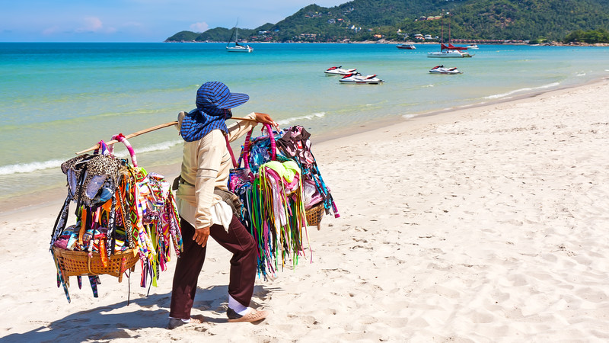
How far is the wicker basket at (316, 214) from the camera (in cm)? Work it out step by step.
Edges: (319, 203), (319, 229)
Physical size ≈ 21.5 cm
Apparent size = 229 − 203 = 26 px
Focal length ≈ 510 px
Depth = focal length × physical size / apparent size = 510 × 21.5 / 26 = 421.7 cm
